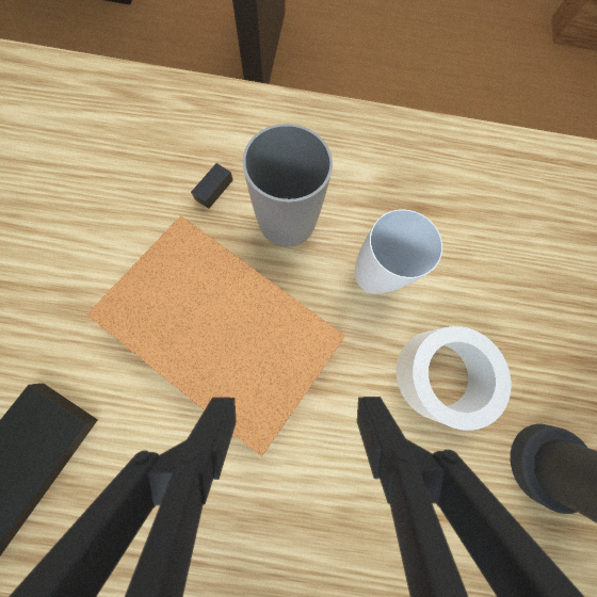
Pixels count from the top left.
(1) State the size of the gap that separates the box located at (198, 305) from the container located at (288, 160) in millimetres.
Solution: 50
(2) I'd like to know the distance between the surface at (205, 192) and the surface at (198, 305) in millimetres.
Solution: 163
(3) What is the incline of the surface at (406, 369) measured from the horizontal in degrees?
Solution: 90
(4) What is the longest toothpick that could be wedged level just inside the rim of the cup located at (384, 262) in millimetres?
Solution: 72
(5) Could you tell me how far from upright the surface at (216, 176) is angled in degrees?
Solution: 89
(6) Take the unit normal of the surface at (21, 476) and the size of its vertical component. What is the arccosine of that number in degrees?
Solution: 0
